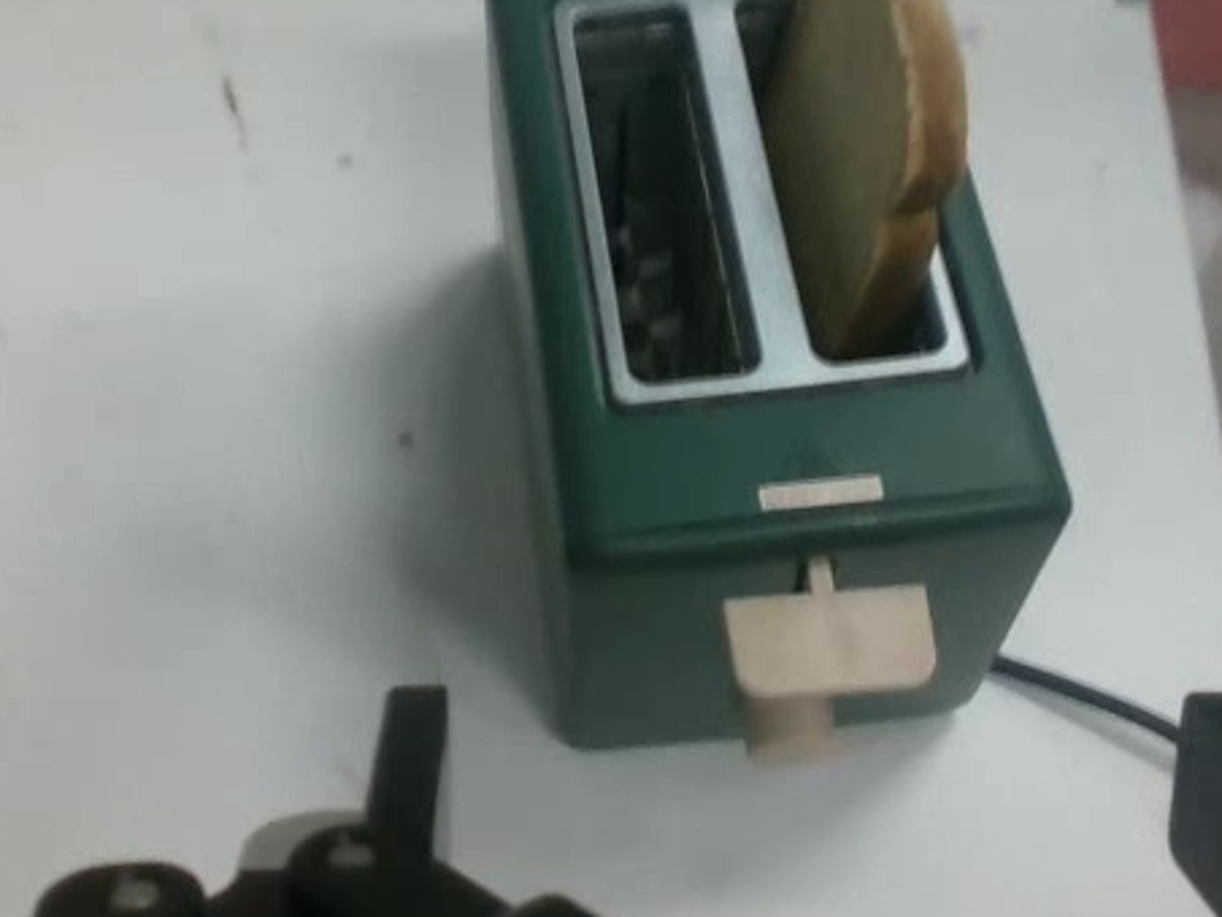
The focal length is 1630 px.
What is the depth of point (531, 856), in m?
0.518
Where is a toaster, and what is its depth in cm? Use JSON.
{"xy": [785, 331], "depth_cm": 42.6}
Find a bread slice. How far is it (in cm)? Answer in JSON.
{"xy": [866, 131], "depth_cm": 44.0}
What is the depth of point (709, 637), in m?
0.443
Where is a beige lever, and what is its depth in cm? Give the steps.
Location: (825, 653)
Edges: (733, 676), (932, 625)
Size in the image = √((932 − 733)² + (676 − 625)²) = 205 px
Physical size ≈ 5.0 cm
Depth = focal length × physical size ÷ size in the image = 1630 × 5.0 ÷ 205 = 39.8 cm
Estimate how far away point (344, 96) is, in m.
0.684
